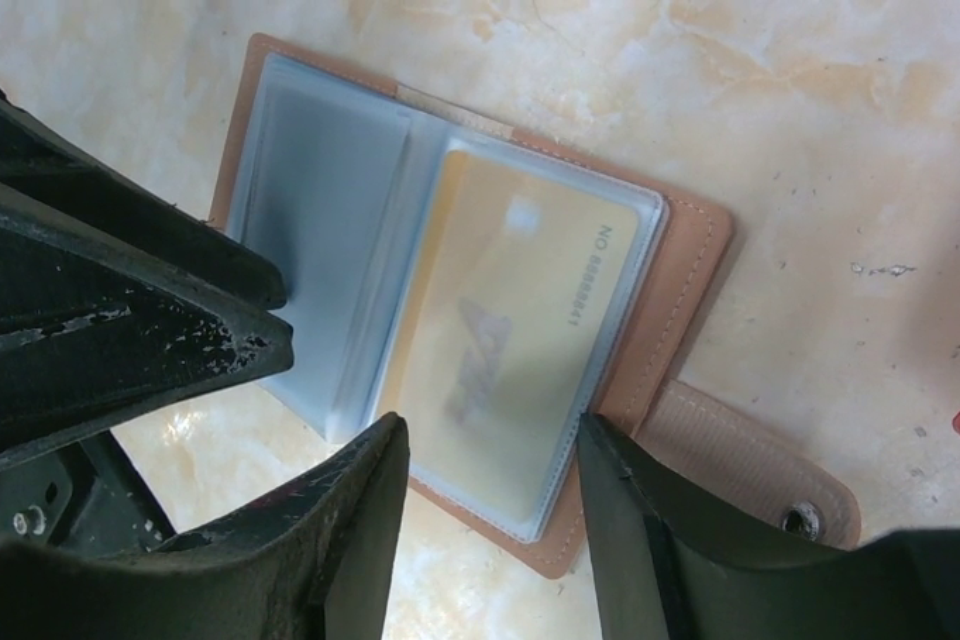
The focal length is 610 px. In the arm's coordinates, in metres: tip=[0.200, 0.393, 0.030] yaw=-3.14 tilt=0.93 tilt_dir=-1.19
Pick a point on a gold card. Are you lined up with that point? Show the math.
Gold card: at (526, 245)
Where the gripper would land, going straight down: (521, 418)
Offset right in the picture: about 0.003 m
Offset up in the picture: about 0.045 m
Picture right, in the arm's axes = (cos(yaw), sin(yaw)) = (cos(-3.14), sin(-3.14)) = (-1.000, -0.002)
Picture up, in the arm's axes = (-sin(yaw), cos(yaw)) = (0.002, -1.000)
Move = offset right * picture right + offset up * picture up = 0.003 * (-1.000, -0.002) + 0.045 * (0.002, -1.000) = (-0.003, -0.045) m
New position = tip + move = (0.200, 0.393) + (-0.003, -0.045) = (0.197, 0.348) m
Length of the move = sqrt((-0.003)^2 + (-0.045)^2) = 0.045 m
Lined up (within 0.02 m)? 0.045 >= 0.02, so no
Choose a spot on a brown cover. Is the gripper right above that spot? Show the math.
Brown cover: at (697, 233)
Where the gripper would land, going straight down: (521, 418)
Offset right in the picture: about 0.045 m
Offset up in the picture: about 0.047 m
Picture right, in the arm's axes = (cos(yaw), sin(yaw)) = (cos(-3.14), sin(-3.14)) = (-1.000, -0.002)
Picture up, in the arm's axes = (-sin(yaw), cos(yaw)) = (0.002, -1.000)
Move = offset right * picture right + offset up * picture up = 0.045 * (-1.000, -0.002) + 0.047 * (0.002, -1.000) = (-0.045, -0.047) m
New position = tip + move = (0.200, 0.393) + (-0.045, -0.047) = (0.155, 0.346) m
Length of the move = sqrt((-0.045)^2 + (-0.047)^2) = 0.065 m
Lined up (within 0.02 m)? 0.065 >= 0.02, so no
